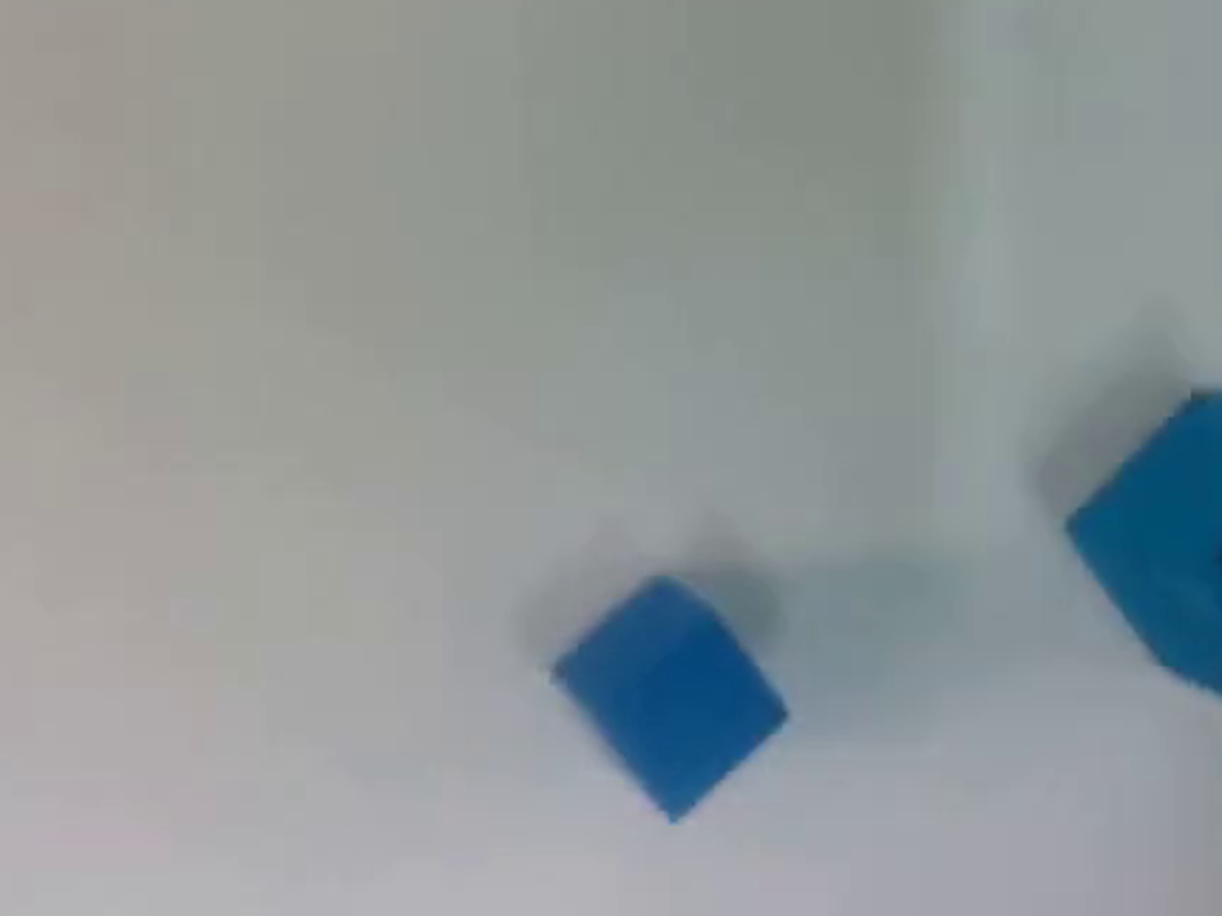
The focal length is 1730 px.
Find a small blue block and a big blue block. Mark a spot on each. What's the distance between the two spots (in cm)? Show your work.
Small blue block: pixel (664, 682), depth ~ 32.8 cm
Big blue block: pixel (1163, 534), depth ~ 38.1 cm
Gap across the image ~ 10.5 cm
Depth gap = 38.1 - 32.8 = 5.3 cm
Distance = sqrt(gap across the image**2 + depth gap**2) = sqrt(10.5**2 + 5.3**2) = 11.8 cm
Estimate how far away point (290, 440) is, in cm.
31.7
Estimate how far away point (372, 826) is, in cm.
32.8
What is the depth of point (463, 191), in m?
0.329
